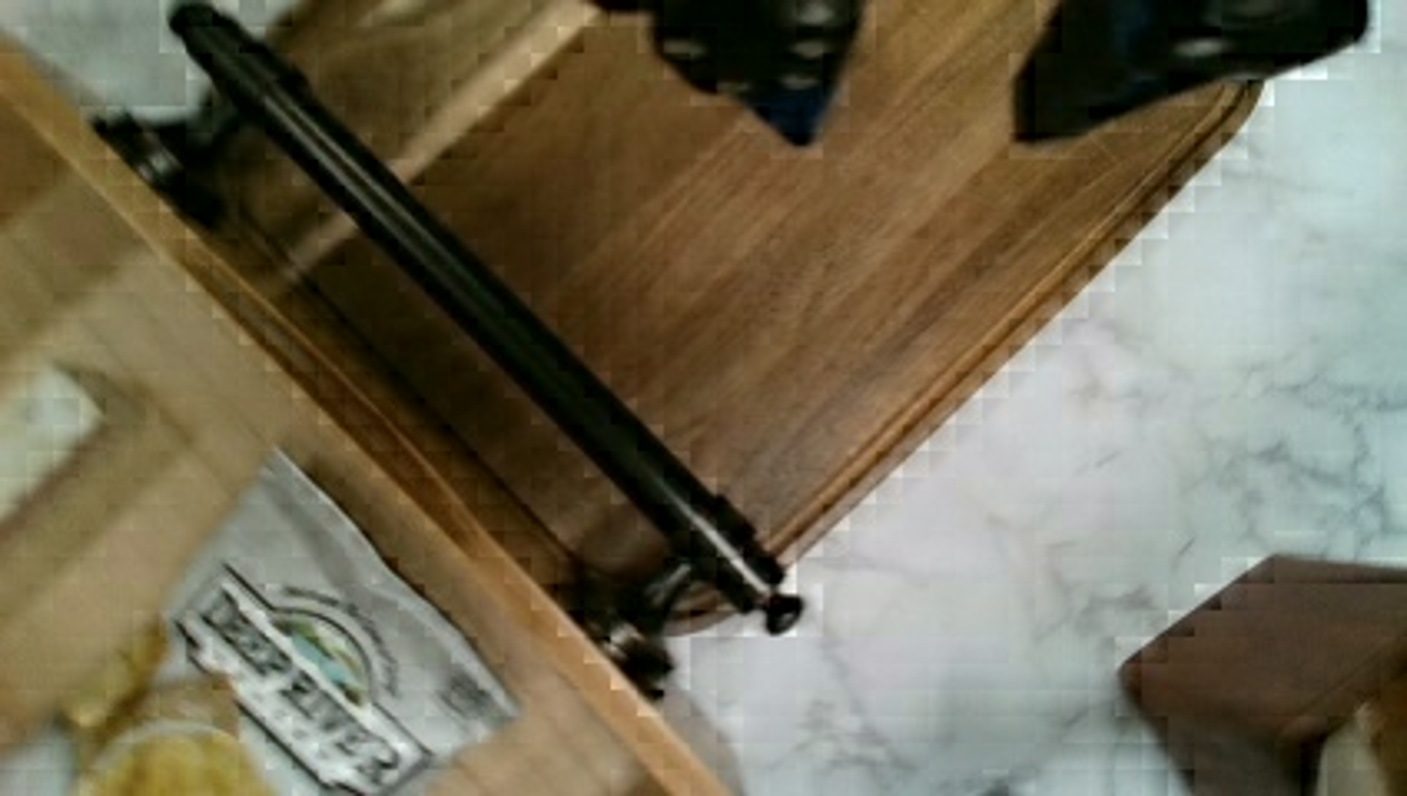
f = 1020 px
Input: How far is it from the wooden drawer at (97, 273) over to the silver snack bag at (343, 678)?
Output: 18.7 centimetres
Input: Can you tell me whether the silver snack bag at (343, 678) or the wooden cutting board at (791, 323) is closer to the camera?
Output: The silver snack bag
